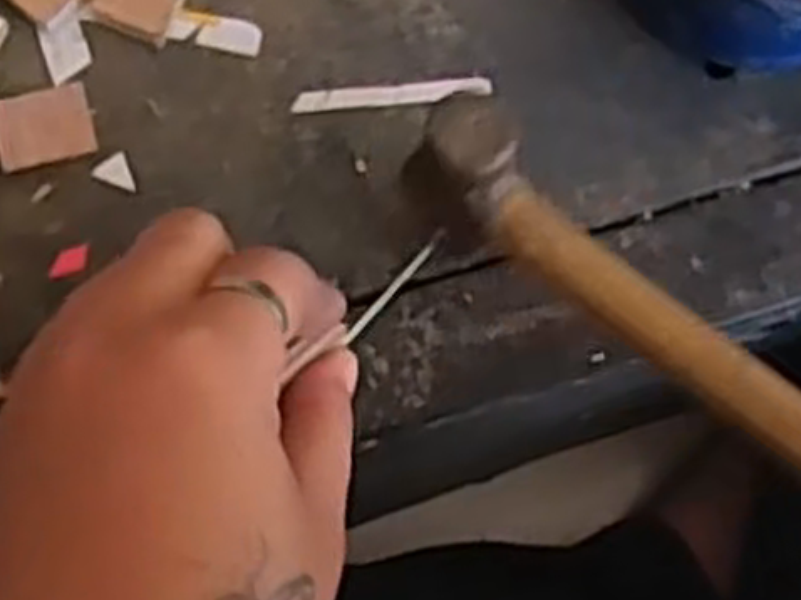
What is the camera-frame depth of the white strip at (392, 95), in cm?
33.4
